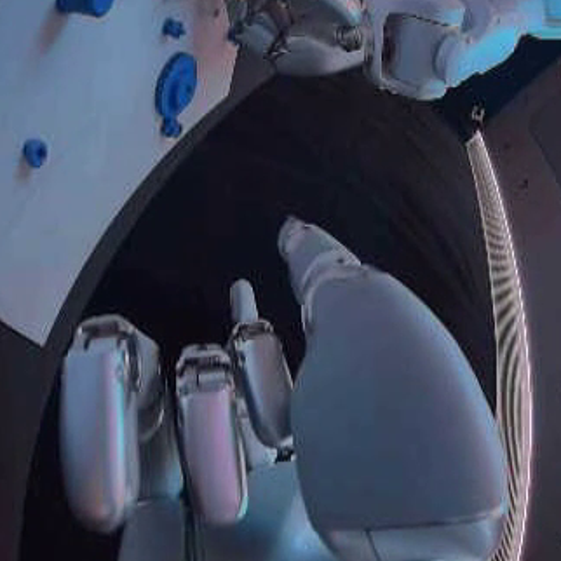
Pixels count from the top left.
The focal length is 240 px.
[request] What depth would a depth sensor at the camera report for the point at (159,152)? Reply in plain English.
[reply] The point at (159,152) sits 277 mm from the camera.
[request] which is nearer, the point at (199,93) or the point at (422,162)
Reply in plain English.
[reply] Comparing the point at (199,93) with the point at (422,162), the nearer to the camera is the point at (199,93).
[request] how far away is the point at (368,135) from the camera in this shot
Reply in plain English.
[reply] The z-distance from the camera to the point at (368,135) is 1166 mm.
[request] If you measured straight from the point at (387,157) to the point at (521,356) with a ruler, what would you get? Reply in plain English.
[reply] Straight-line distance, the point at (387,157) to the point at (521,356): 1240 mm.
